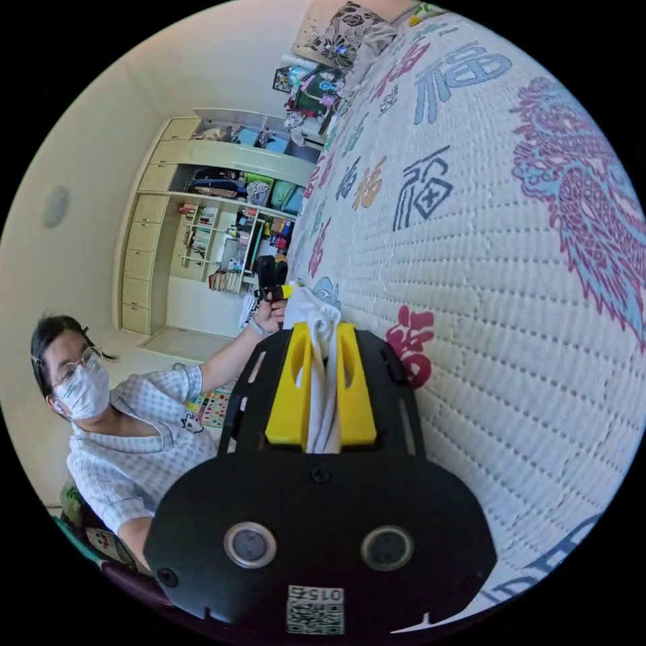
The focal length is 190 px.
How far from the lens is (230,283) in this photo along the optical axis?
6.852 feet

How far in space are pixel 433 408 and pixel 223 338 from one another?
9.501ft

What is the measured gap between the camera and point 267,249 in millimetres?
2223

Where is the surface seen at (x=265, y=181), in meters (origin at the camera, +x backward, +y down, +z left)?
(-1.750, -1.698, 0.677)

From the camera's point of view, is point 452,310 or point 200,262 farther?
point 200,262

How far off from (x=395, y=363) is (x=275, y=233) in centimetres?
239.0

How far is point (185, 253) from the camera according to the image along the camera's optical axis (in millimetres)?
2073

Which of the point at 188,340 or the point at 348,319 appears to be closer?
the point at 348,319

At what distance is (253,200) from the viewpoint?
5.924ft

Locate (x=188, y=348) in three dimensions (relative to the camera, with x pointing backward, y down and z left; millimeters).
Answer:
(-1986, 255, 1684)

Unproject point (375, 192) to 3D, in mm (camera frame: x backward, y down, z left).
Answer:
(-145, -124, -48)

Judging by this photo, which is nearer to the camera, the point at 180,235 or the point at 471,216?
the point at 471,216

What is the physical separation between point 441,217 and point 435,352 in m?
0.070

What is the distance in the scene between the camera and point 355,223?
0.578 ft

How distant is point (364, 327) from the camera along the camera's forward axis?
5.36 inches

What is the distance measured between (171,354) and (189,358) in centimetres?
24.1

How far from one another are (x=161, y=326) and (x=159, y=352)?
80.0 cm

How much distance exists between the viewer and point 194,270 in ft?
7.270

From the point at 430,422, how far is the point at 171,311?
3.222m

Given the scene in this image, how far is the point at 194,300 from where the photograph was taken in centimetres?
233.8

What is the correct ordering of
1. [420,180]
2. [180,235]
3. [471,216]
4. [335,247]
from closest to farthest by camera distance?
[471,216], [420,180], [335,247], [180,235]

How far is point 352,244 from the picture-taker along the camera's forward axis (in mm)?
177

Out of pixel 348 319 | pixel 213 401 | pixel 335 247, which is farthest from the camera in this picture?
pixel 213 401
